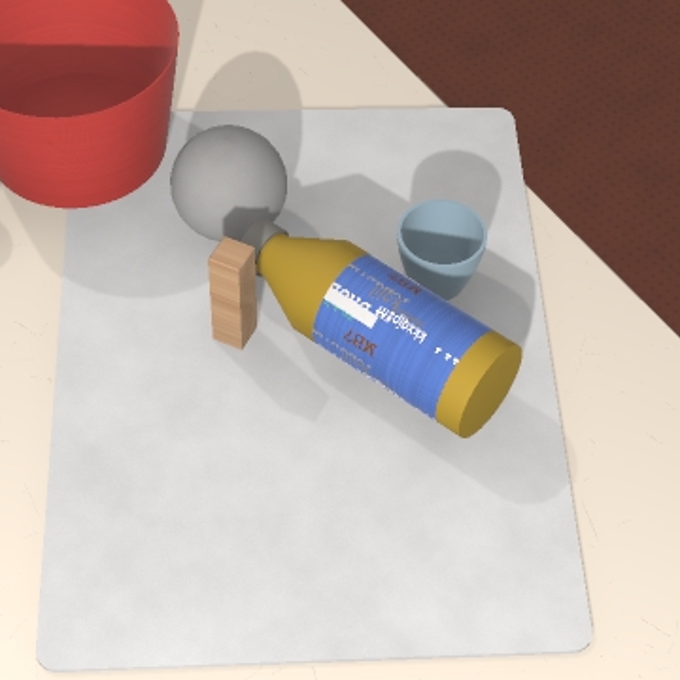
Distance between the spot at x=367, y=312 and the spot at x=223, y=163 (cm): 12.4
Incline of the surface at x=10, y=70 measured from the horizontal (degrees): 82
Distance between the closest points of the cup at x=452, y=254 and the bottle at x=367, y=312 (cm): 1.1
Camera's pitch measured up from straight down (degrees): 38
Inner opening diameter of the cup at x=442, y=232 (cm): 4.6
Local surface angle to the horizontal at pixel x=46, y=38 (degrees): 82
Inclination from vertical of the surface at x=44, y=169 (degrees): 8
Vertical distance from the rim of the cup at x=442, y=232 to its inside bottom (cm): 3.2
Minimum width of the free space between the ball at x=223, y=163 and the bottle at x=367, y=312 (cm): 0.4
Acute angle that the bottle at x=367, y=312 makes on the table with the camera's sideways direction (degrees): 39
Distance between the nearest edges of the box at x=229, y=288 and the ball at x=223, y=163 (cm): 3.7
